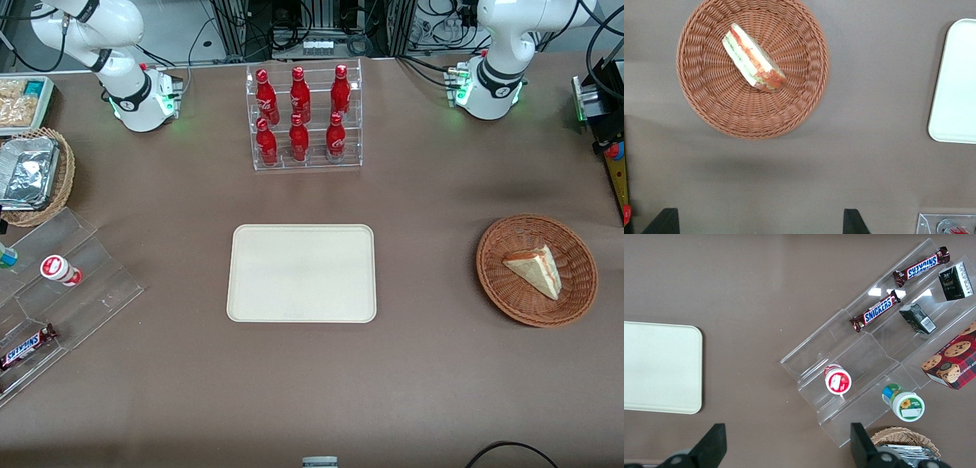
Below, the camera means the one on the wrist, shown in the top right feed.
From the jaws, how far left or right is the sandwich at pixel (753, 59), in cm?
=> 3.9 cm left
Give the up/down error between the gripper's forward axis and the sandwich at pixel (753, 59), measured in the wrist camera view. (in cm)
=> 10.8 cm up
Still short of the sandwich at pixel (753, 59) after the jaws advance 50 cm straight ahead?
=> No
